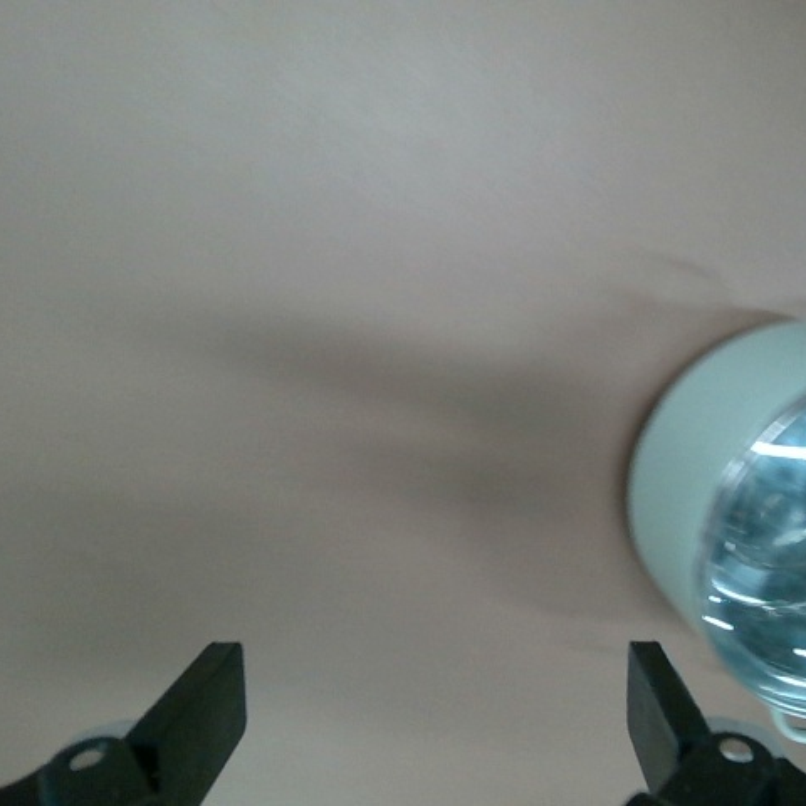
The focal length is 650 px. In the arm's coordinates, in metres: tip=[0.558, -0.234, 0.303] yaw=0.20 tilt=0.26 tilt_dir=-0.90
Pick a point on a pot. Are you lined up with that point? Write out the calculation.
Pot: pixel (675, 487)
Where the gripper would land: (410, 363)
Error right in the image ≈ 0.163 m
Error up in the image ≈ -0.068 m
Image right, in the arm's axes = (cos(yaw), sin(yaw)) = (cos(0.20), sin(0.20)) = (0.980, 0.199)
Image up, in the arm's axes = (-sin(yaw), cos(yaw)) = (-0.199, 0.980)
Move = error right × image right + error up × image up = 0.163 × (0.980, 0.199) + (-0.068) × (-0.199, 0.980) = (0.173, -0.034) m
Target = tip + move = (0.558, -0.234) + (0.173, -0.034) = (0.731, -0.268) m
Distance to move = √(0.173² + (-0.034)²) = 0.176 m
Lined up (within 0.02 m)? 0.176 ≥ 0.02, so no
